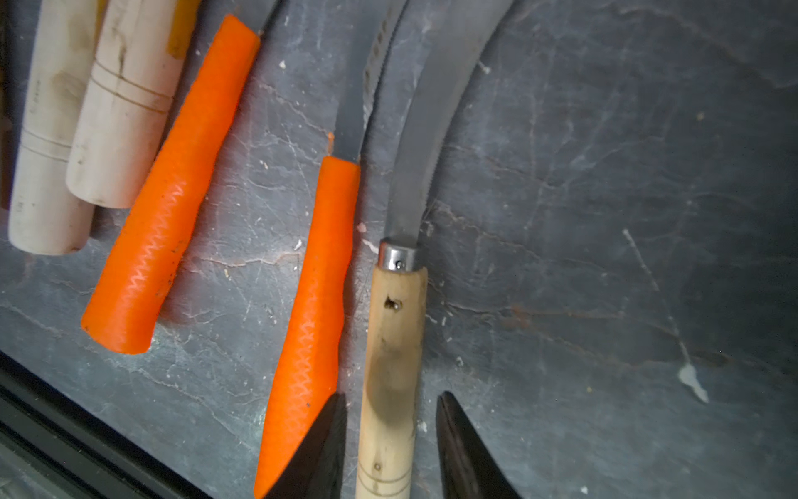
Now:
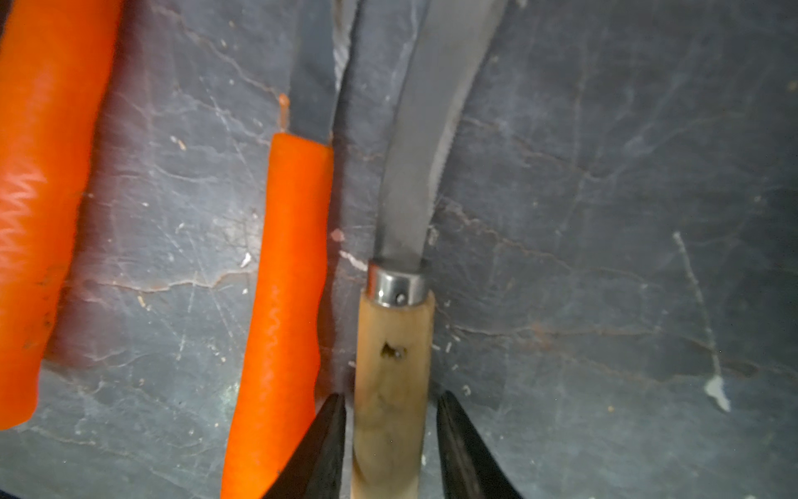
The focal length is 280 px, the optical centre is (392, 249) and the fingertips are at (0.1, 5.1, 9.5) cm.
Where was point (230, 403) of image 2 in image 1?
[276, 358]
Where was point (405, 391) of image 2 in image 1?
[401, 336]
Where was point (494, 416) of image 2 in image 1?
[484, 388]
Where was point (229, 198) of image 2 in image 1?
[291, 200]
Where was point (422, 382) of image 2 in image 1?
[416, 334]
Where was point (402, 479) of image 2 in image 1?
[398, 413]
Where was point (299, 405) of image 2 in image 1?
[326, 352]
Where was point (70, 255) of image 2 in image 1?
[190, 236]
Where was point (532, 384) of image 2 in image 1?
[516, 359]
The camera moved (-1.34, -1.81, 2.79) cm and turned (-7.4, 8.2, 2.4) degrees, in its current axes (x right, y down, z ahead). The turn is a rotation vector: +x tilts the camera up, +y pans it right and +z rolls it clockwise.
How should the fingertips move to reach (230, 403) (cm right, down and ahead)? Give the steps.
In image 1: (276, 358)
Lens distortion: small
With the camera's turn undone = (276, 358) rotated by (7.4, -8.2, -2.4) degrees = (236, 330)
Parallax in y = 330 - 403 = -73 px
Pixels from centre = 330 - 249 = 81 px
Depth = (focal length * move down - pixels from centre * move ahead) / parallax = (280 * (-1.81) - 81 * 2.79) / (-73) = (-506.8 - 225.99) / (-73) = -732.79 / (-73) = 10.0 cm
Right of the camera: about -5.8 cm
Down from the camera: about 5.2 cm
From the fingertips = (right, down, depth) - fingertips = (-5.8, 5.2, 10.0) - (0.1, 5.1, 9.5) = (-5.9, 0.1, 0.5) cm
Between the fingers? no
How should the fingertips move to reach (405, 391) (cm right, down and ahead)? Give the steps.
In image 1: (401, 336)
Lens distortion: small
With the camera's turn undone = (401, 336) rotated by (7.4, -8.2, -2.4) degrees = (364, 298)
Parallax in y = 298 - 391 = -93 px
Pixels from centre = 298 - 249 = 49 px
Depth = (focal length * move down - pixels from centre * move ahead) / parallax = (280 * (-1.81) - 49 * 2.79) / (-93) = (-506.8 - 136.71) / (-93) = -643.51 / (-93) = 6.9 cm
Right of the camera: about 0.3 cm
Down from the camera: about 3.3 cm
From the fingertips = (right, down, depth) - fingertips = (0.3, 3.3, 6.9) - (0.1, 5.1, 9.5) = (0.2, -1.8, -2.6) cm
Between the fingers? no
